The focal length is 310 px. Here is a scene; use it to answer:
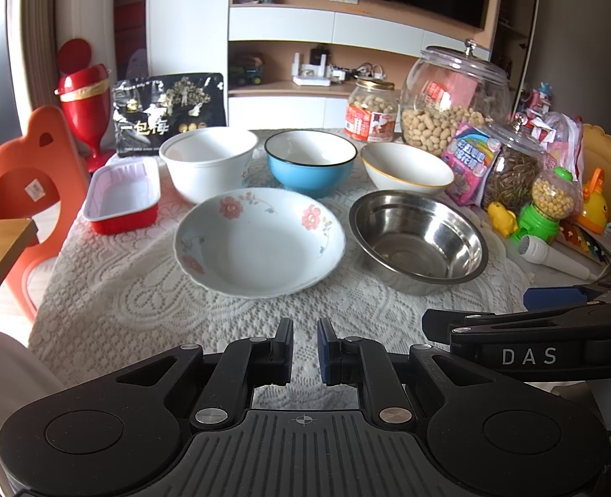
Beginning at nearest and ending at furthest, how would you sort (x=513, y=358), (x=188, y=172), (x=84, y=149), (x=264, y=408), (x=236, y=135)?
1. (x=513, y=358)
2. (x=264, y=408)
3. (x=188, y=172)
4. (x=236, y=135)
5. (x=84, y=149)

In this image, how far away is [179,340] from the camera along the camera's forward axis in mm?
271

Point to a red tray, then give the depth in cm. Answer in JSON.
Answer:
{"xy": [123, 197], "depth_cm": 44.6}

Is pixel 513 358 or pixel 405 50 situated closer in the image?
pixel 513 358

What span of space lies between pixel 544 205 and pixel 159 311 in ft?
1.816

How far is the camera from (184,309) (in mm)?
301

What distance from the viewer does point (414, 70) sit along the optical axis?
614 mm

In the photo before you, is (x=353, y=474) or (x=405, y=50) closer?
(x=353, y=474)

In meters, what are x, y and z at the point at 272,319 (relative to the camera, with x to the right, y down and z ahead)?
(-0.033, 0.071, 0.304)

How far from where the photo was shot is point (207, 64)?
1447mm

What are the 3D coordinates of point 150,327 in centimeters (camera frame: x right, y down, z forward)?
(-15.5, 7.9, 27.7)

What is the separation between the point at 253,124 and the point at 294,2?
824 mm

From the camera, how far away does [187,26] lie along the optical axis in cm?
127.2

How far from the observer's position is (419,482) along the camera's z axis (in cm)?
3.9

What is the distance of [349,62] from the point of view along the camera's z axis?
6.175ft

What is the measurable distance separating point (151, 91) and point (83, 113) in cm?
101.1

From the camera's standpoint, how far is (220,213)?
0.388m

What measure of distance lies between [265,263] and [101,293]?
199mm
